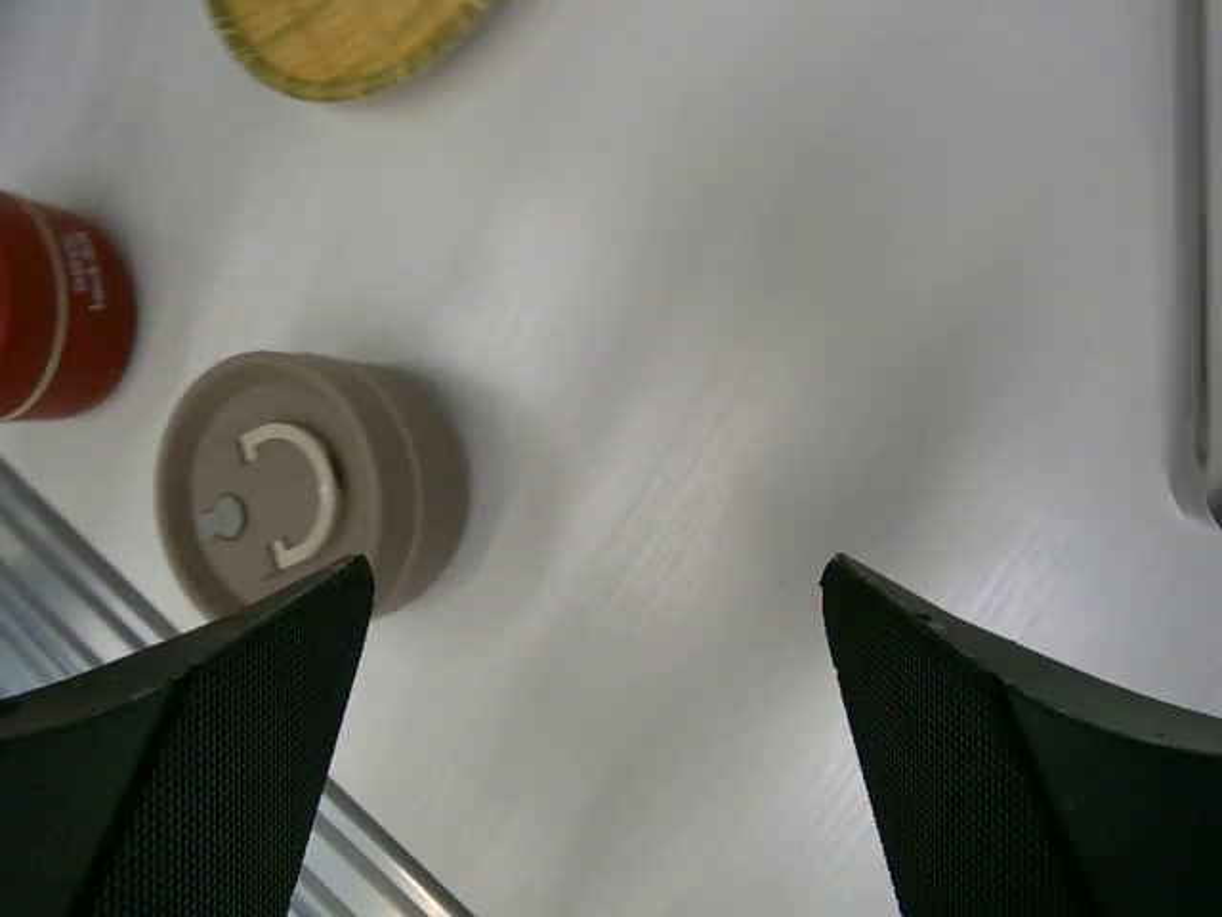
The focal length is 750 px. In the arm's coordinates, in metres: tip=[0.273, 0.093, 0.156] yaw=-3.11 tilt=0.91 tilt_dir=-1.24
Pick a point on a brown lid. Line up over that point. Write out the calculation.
Brown lid: at (302, 463)
Going straight down, the gripper lands at: (729, 514)
Error right in the picture ≈ -0.149 m
Error up in the picture ≈ 0.019 m
Picture right, in the arm's axes = (cos(yaw), sin(yaw)) = (cos(-3.11), sin(-3.11)) = (-1.000, -0.032)
Picture up, in the arm's axes = (-sin(yaw), cos(yaw)) = (0.032, -1.000)
Move = error right * picture right + error up * picture up = -0.149 * (-1.000, -0.032) + 0.019 * (0.032, -1.000) = (0.150, -0.014) m
New position = tip + move = (0.273, 0.093) + (0.150, -0.014) = (0.423, 0.079) m
Length of the move = sqrt(0.150^2 + (-0.014)^2) = 0.151 m
Lined up before moving (within 0.02 m)? 0.151 >= 0.02, so no
